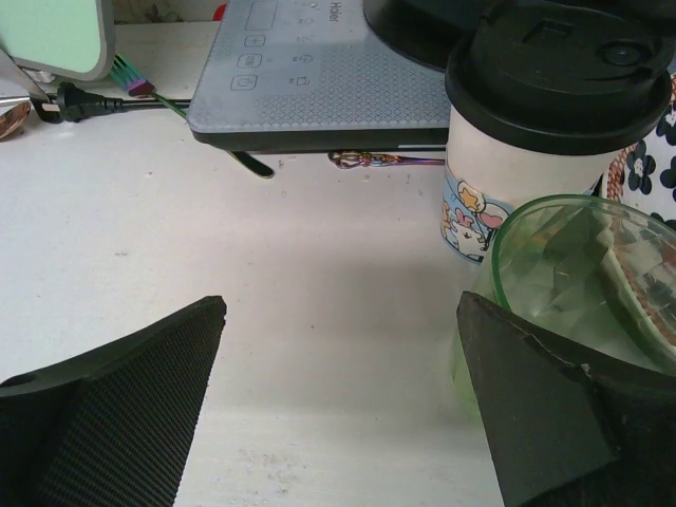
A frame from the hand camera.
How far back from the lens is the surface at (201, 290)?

25.1 centimetres

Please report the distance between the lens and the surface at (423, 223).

27.1 centimetres

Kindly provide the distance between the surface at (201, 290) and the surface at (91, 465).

18.3 centimetres

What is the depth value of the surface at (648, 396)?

5.8 centimetres

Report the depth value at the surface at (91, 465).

7.3 centimetres

